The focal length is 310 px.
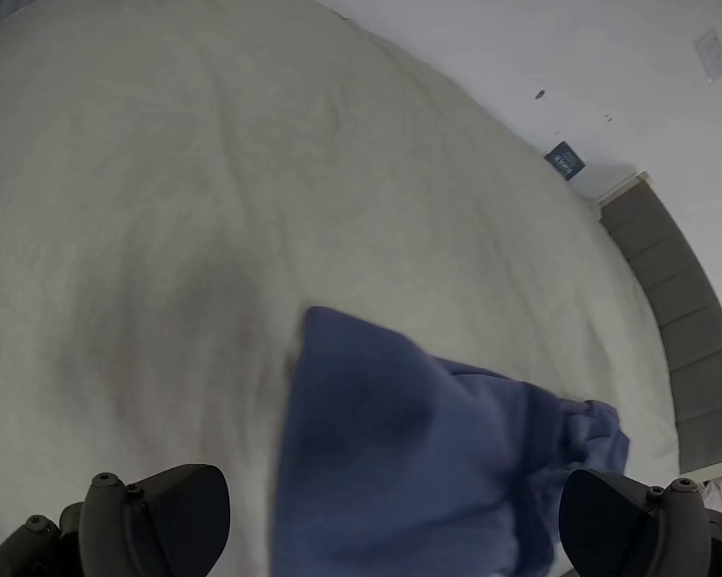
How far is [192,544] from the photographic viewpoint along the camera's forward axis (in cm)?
5.1

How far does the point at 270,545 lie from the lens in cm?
10.9

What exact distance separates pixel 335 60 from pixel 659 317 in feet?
3.79

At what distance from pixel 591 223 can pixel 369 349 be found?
3.534ft

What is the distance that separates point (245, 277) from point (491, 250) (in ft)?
0.92

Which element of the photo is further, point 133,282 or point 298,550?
point 133,282

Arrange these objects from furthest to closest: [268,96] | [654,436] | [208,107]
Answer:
[654,436]
[268,96]
[208,107]

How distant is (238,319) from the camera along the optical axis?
161 millimetres

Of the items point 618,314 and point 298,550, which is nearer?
point 298,550

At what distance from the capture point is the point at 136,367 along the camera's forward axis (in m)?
0.12

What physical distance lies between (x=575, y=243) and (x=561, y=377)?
0.44 metres

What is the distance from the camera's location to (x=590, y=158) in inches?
38.29

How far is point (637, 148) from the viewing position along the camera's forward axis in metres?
0.85

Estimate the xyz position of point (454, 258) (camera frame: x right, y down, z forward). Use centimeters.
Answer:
(9.1, -3.1, 29.0)

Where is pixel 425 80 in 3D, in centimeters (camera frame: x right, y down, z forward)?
(13.4, -49.7, 60.8)

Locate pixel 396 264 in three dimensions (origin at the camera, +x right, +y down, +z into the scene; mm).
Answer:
(28, -19, 243)

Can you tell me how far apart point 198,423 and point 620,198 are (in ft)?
5.01

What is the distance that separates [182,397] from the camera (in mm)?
128

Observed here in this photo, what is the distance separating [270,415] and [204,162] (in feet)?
0.59

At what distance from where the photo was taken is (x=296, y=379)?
0.525 ft

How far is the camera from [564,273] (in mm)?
453

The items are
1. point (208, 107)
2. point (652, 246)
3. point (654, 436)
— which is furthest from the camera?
point (652, 246)

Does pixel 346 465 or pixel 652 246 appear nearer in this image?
pixel 346 465
